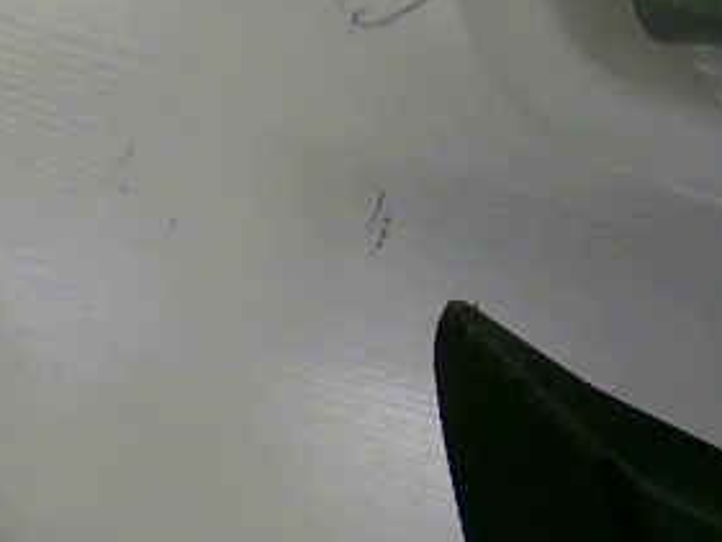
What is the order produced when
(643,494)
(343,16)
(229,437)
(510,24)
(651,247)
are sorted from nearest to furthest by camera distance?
(643,494) < (510,24) < (343,16) < (651,247) < (229,437)

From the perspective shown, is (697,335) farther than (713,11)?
Yes

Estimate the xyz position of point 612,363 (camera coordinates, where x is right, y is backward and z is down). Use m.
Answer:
(0.069, -0.294, 0.025)

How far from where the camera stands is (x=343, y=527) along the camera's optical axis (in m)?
0.31

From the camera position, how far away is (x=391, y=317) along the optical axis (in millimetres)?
290

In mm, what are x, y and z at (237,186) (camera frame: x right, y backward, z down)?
(-34, -277, -23)

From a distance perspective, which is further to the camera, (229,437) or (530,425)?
(229,437)

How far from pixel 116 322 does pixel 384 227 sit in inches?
3.26

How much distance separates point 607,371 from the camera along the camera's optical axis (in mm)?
295

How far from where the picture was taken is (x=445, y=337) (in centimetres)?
14.7

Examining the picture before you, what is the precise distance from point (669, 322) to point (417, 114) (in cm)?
9.0

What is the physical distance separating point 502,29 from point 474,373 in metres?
0.06

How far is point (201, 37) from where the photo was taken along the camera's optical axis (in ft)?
0.86

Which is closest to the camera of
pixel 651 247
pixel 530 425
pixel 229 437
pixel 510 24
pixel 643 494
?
pixel 643 494

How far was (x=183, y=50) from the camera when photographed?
26.5cm

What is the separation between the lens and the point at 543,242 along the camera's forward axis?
0.28 meters

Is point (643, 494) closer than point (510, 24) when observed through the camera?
Yes

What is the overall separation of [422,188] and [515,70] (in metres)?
0.12

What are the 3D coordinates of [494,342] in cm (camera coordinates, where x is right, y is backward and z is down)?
(1.6, -12.9, 0.9)

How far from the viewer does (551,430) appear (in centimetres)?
10.1

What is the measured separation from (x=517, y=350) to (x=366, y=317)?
0.17m

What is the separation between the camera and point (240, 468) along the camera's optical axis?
0.31 metres

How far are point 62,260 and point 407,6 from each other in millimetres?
121
